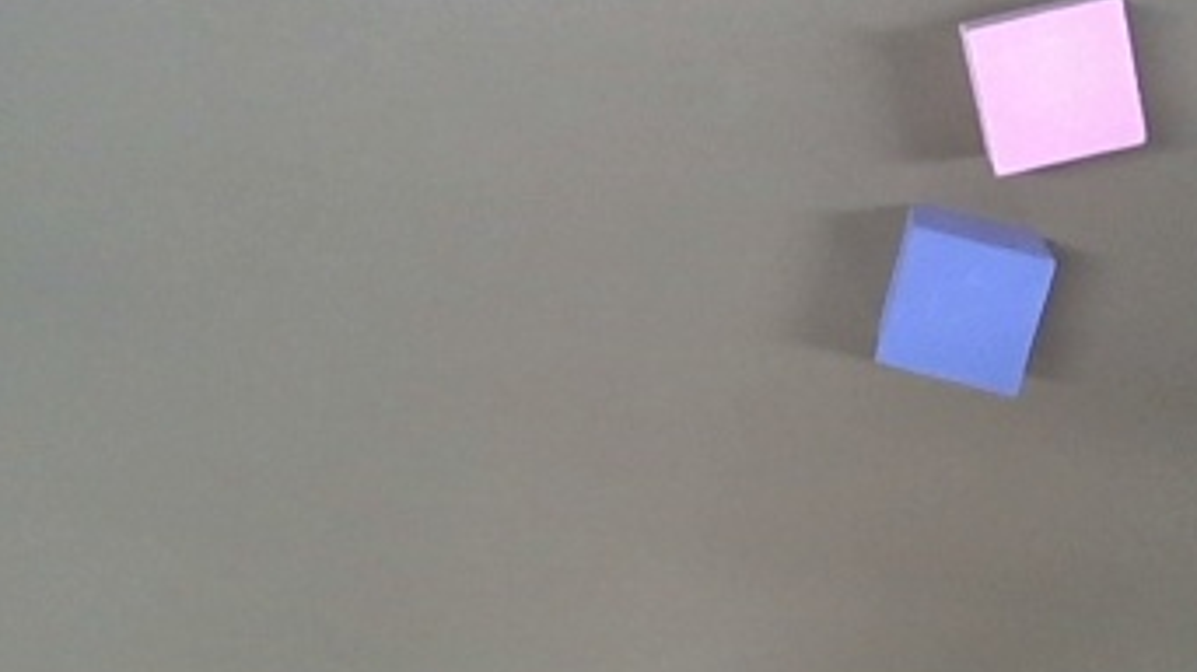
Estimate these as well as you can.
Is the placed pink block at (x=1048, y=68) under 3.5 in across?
yes
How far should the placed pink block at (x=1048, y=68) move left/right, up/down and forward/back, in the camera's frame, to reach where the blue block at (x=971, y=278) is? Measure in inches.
left: 1.1 in, down: 3.3 in, forward: 0.8 in
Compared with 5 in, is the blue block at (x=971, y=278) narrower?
yes
